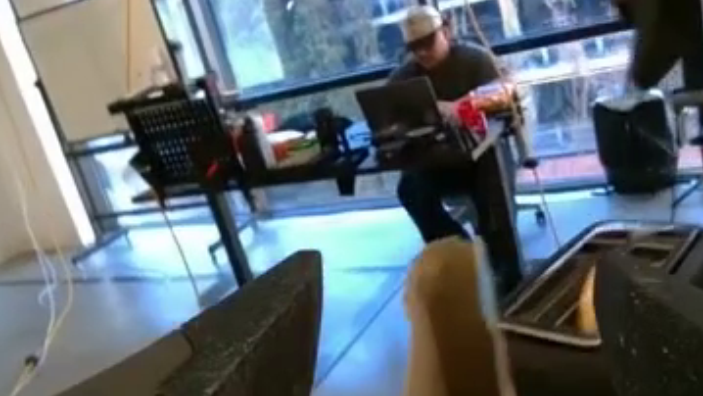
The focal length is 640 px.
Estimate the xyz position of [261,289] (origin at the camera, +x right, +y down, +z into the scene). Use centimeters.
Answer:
(-1.2, 1.2, 8.9)

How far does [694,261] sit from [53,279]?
15.078 feet

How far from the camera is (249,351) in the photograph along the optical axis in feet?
0.24

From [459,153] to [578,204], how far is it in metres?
1.52

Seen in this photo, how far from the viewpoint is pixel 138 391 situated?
6.3 cm

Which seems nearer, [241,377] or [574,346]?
[241,377]

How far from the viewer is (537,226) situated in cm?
310.6

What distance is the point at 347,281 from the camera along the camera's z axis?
328.0cm

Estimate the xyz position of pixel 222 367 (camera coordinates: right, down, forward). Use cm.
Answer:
(-1.3, 1.7, 6.8)

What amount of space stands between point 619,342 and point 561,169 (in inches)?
141.47

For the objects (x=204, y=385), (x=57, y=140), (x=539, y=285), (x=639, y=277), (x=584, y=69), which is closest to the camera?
(x=204, y=385)

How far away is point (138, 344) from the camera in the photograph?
3.21 m

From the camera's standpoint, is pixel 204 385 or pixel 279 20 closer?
pixel 204 385

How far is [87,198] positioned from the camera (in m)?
4.68

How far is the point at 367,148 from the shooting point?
237.9cm

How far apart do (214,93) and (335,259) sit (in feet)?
4.87

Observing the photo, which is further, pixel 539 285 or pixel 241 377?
pixel 539 285

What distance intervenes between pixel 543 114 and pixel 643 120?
57.0 centimetres

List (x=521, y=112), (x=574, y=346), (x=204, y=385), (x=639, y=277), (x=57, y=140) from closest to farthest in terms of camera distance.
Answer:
(x=204, y=385)
(x=639, y=277)
(x=574, y=346)
(x=521, y=112)
(x=57, y=140)

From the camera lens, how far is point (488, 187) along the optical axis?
2379mm

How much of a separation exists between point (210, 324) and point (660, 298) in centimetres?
5.8

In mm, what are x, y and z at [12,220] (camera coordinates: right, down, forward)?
(-2458, 156, 4799)

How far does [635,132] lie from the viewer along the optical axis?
10.366ft
